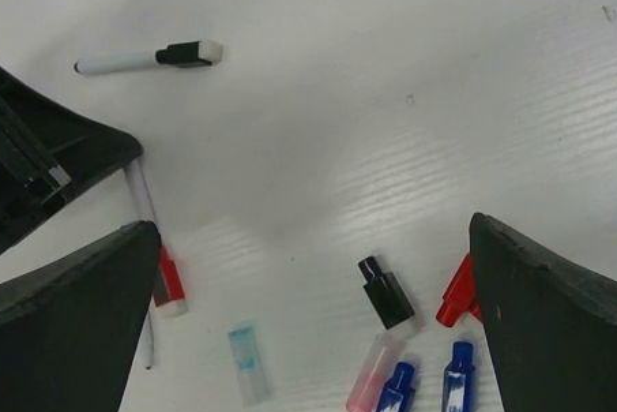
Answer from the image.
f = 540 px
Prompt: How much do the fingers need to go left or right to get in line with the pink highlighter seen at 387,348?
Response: Right 32 mm.

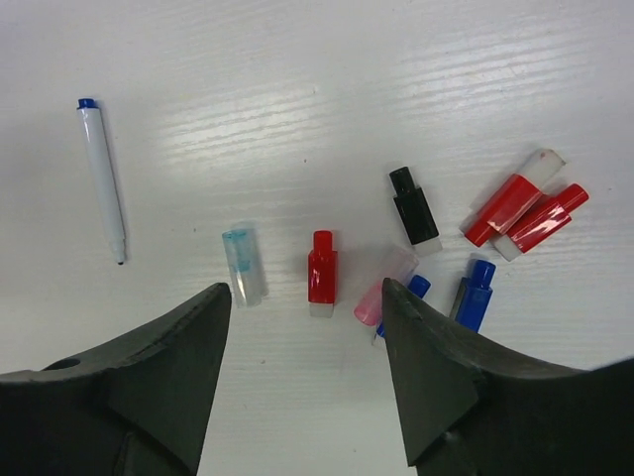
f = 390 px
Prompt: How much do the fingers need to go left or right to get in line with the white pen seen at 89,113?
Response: Left 106 mm.

